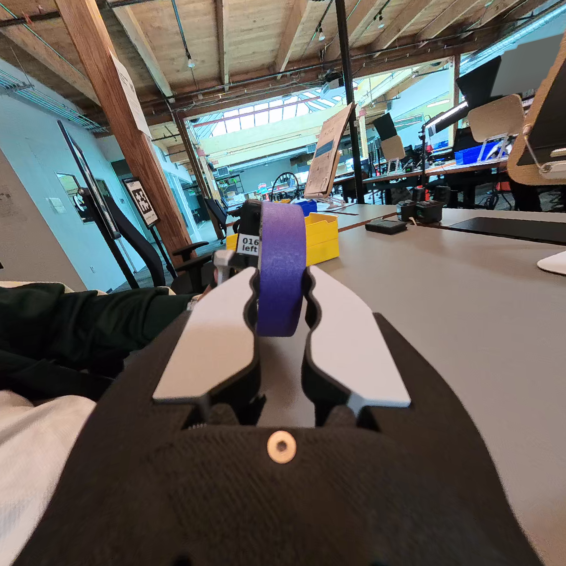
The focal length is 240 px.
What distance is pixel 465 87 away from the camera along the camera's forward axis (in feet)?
5.114

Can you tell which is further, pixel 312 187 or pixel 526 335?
pixel 312 187

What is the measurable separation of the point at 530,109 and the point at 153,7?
4.746m

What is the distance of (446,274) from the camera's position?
402 mm

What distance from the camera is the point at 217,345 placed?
7.9 centimetres

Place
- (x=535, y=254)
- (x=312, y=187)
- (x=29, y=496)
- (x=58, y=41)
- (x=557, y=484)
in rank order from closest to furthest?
1. (x=557, y=484)
2. (x=29, y=496)
3. (x=535, y=254)
4. (x=312, y=187)
5. (x=58, y=41)

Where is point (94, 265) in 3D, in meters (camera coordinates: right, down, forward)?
(-2.975, -0.273, 3.753)

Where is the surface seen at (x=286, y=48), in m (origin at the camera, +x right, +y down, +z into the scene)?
(0.062, -4.285, 4.339)

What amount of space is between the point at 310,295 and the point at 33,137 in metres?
5.203

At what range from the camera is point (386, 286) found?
41.4 centimetres

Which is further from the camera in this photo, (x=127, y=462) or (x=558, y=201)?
(x=558, y=201)

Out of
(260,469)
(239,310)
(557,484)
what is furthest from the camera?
(557,484)

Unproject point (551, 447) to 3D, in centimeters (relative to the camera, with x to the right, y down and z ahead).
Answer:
(18.0, 11.1, 16.0)

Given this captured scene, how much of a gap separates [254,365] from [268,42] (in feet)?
20.313

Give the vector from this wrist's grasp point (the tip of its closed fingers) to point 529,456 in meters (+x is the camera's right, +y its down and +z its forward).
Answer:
(0.165, 0.123, 0.013)

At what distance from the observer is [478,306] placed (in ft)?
1.013

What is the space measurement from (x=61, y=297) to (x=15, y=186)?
13.215 feet

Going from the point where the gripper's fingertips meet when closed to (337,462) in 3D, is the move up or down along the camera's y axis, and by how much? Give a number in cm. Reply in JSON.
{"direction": "down", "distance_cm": 4.4}

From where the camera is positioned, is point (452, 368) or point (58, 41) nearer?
point (452, 368)

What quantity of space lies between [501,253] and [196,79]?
644.2cm

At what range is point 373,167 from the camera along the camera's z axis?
3990 millimetres

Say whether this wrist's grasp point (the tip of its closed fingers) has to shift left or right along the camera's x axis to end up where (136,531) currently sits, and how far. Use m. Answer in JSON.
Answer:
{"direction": "left", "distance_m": 0.024}

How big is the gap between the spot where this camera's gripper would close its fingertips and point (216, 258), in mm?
114

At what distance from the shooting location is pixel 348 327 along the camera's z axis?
0.088 m

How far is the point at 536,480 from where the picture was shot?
14.7 centimetres

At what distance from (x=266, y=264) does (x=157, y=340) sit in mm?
66

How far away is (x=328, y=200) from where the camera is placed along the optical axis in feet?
4.595
